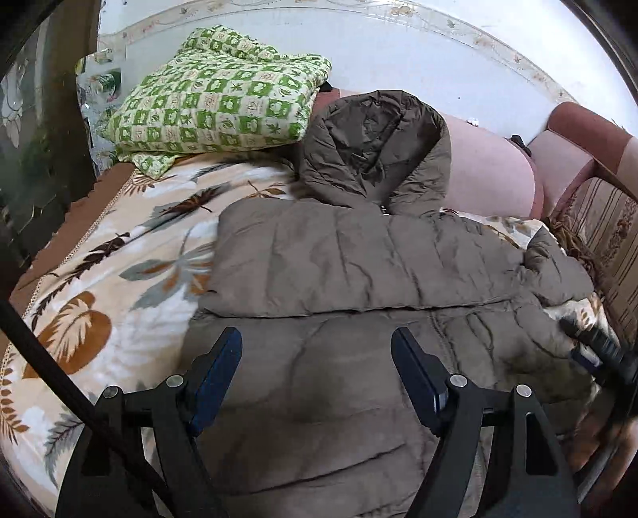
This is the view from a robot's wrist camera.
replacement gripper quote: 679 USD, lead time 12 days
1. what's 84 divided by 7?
84 divided by 7 is 12.
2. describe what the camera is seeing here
A grey-brown padded hooded jacket is spread out on a leaf-patterned cover, with folded green checked fabric and pink cushions behind it and black gripper parts in front.
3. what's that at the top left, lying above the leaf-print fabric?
folded green-and-white checked fabric
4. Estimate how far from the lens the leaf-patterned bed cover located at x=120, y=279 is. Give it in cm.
25.1 cm
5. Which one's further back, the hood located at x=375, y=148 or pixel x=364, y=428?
The hood located at x=375, y=148
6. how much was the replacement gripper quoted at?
The replacement gripper was quoted at 679 USD.
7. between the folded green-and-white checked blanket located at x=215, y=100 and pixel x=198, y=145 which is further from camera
Pixel x=198, y=145
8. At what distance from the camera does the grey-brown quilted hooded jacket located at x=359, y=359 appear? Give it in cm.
20.8 cm
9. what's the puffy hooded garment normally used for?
keeping warm outdoors
